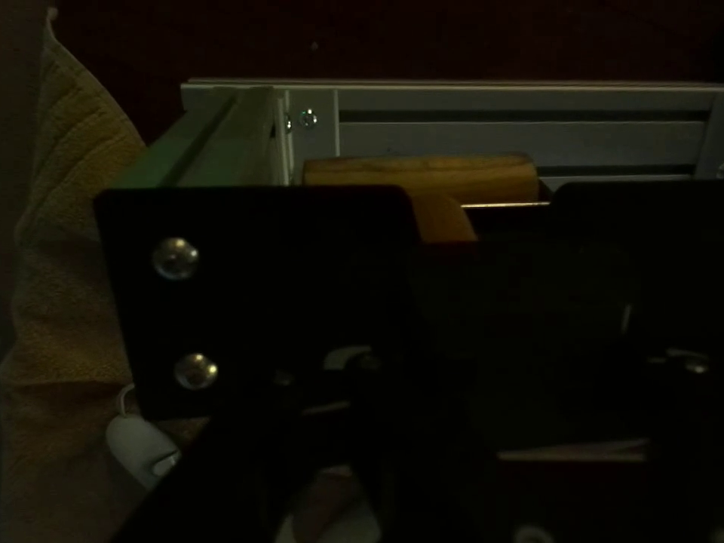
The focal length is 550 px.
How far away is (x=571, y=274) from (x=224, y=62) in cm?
32.3

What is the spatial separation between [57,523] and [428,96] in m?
0.522

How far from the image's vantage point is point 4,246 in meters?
1.228

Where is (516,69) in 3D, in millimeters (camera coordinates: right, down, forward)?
(117, -152, 411)

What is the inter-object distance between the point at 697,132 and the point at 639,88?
0.061 meters

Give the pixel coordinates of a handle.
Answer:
(445, 219)

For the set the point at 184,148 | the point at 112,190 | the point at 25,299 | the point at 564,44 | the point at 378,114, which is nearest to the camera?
the point at 112,190

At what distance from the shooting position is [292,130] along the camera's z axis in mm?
368

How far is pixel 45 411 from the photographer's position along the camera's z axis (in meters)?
0.491

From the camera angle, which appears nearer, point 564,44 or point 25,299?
point 564,44

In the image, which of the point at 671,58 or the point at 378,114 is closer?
the point at 378,114

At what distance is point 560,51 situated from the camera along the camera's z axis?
0.408 m

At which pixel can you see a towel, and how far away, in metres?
[72, 317], 0.457 metres

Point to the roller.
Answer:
[425,173]

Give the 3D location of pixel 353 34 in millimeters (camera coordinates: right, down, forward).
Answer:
(-6, -167, 391)

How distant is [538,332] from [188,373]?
0.111 meters

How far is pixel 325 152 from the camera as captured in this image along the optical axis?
0.379 metres

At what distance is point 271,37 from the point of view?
1.275ft

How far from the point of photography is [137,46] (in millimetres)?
386

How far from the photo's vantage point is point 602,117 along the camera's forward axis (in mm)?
392
